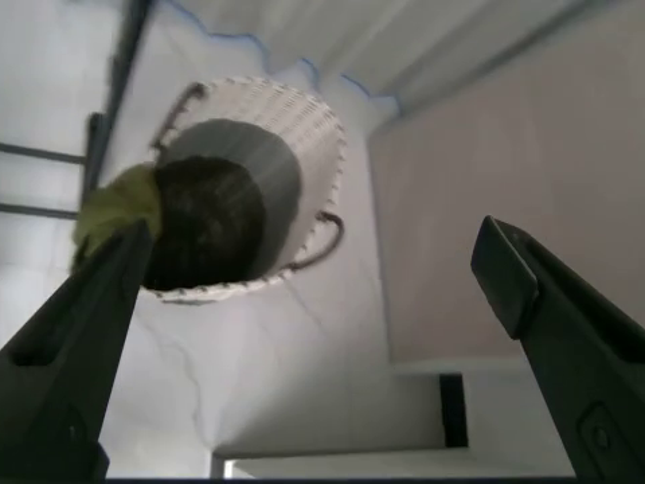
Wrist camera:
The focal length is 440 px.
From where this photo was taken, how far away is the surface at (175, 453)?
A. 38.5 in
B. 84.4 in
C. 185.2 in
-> A.
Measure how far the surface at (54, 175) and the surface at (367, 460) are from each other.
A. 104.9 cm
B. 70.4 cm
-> A.
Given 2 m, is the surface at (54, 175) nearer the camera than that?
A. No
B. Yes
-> B.
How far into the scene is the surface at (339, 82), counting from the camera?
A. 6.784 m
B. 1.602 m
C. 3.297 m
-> B.
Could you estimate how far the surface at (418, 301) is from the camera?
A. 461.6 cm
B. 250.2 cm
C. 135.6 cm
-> C.
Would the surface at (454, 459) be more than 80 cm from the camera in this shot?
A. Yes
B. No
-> A.
